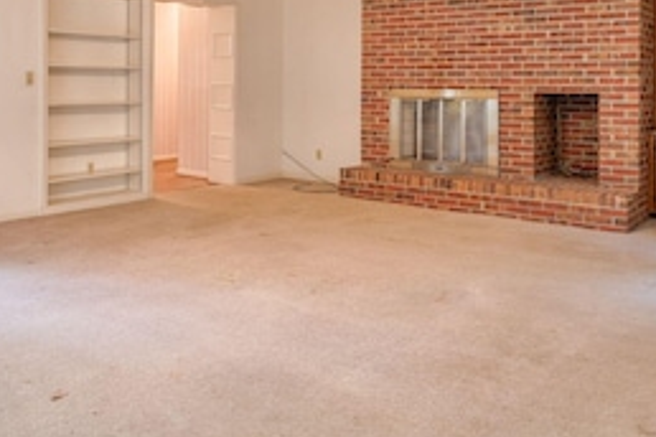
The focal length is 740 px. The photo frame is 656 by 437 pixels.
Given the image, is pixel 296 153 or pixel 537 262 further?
pixel 296 153

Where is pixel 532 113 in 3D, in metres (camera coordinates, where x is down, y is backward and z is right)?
(-0.93, -6.44, 1.72)

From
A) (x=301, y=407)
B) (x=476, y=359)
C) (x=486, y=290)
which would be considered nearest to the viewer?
(x=301, y=407)

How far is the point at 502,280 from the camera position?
4296mm

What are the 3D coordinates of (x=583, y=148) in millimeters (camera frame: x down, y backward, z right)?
(-654, -6728, 2213)

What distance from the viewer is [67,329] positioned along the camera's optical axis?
330 cm

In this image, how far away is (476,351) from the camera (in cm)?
322

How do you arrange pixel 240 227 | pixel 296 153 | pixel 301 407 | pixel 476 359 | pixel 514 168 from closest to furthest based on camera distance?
1. pixel 301 407
2. pixel 476 359
3. pixel 240 227
4. pixel 514 168
5. pixel 296 153

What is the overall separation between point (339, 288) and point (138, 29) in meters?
3.67

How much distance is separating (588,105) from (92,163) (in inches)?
173

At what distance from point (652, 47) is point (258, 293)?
416 centimetres

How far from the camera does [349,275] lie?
4299 mm

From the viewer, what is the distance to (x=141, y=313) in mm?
3540

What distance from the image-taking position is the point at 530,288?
417 cm

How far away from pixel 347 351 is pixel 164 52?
6.78 metres

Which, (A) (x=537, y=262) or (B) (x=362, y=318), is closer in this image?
(B) (x=362, y=318)

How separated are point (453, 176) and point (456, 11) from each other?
1.51 meters

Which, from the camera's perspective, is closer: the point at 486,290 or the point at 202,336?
the point at 202,336

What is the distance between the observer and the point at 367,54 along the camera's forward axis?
729 centimetres

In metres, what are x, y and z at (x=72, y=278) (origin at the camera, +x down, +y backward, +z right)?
(0.32, -4.09, -1.44)

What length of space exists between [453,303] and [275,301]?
88 centimetres

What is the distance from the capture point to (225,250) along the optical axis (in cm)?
483

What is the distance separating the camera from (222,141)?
7775 millimetres
